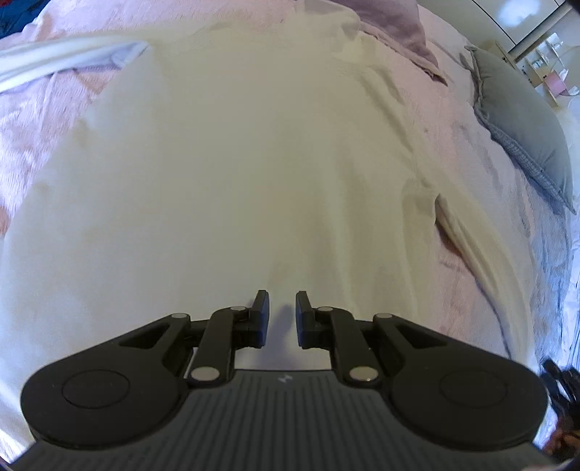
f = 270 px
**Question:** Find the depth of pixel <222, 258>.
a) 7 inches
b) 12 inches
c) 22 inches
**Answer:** a

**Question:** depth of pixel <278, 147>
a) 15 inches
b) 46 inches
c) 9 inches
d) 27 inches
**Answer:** c

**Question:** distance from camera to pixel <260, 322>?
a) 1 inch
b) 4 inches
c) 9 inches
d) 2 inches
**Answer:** b

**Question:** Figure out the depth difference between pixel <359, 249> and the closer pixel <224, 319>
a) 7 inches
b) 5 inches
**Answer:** b

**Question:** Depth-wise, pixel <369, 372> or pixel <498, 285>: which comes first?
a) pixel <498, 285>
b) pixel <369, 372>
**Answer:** b

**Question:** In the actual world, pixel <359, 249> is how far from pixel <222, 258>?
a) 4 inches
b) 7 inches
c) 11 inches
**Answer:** a

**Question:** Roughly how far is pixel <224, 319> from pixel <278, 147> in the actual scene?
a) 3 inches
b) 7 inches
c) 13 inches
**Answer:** b

